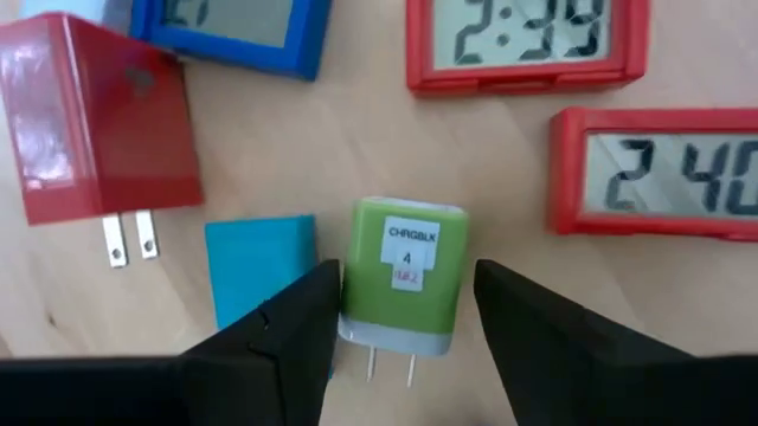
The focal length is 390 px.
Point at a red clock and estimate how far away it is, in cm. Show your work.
Position in the image: (490, 46)
Edge pixels: (406, 47), (647, 47)
Apparent size = 647 - 406 = 241 px
True size ≈ 6.0 cm
Distance from the camera = focal length · true size / apparent size = 390 · 6.0 / 241 = 9.7 cm
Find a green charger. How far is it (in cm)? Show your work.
Position in the image: (406, 256)
Edge pixels: (390, 351), (414, 201)
Apparent size = √((414 - 390)² + (351 - 201)²) = 152 px
True size ≈ 3.7 cm
Distance from the camera = focal length · true size / apparent size = 390 · 3.7 / 152 = 9.5 cm
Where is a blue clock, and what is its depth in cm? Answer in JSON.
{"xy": [262, 34], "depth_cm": 12.1}
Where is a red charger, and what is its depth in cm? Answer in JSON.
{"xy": [92, 84], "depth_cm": 10.0}
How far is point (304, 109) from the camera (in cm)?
12.5
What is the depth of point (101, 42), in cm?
10.4
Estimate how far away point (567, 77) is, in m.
0.10
